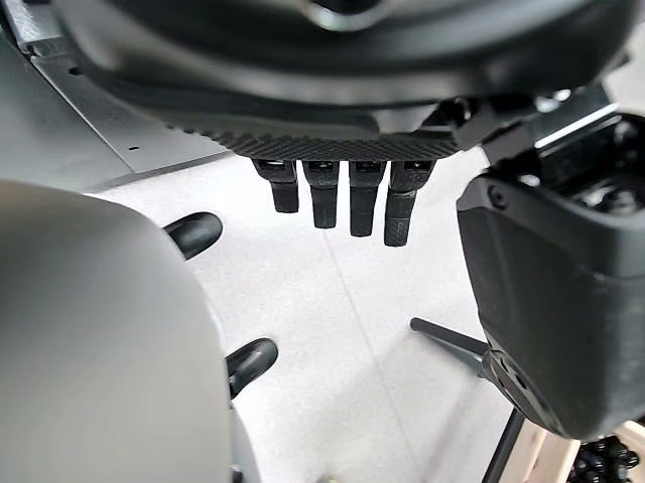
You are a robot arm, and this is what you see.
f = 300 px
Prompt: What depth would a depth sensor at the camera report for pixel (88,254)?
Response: 12.8 centimetres

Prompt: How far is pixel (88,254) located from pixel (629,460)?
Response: 60.9 centimetres

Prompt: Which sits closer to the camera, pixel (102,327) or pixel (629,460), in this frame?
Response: pixel (102,327)

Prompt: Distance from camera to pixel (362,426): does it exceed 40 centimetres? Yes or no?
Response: yes

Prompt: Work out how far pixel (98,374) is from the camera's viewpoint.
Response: 10.1 centimetres

